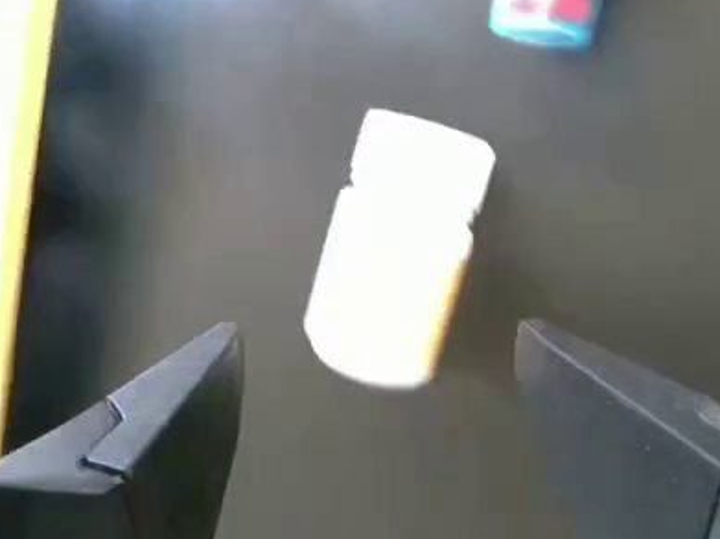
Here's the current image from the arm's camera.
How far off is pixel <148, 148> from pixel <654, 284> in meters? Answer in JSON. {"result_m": 0.228}
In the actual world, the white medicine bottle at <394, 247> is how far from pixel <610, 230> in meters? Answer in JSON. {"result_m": 0.049}
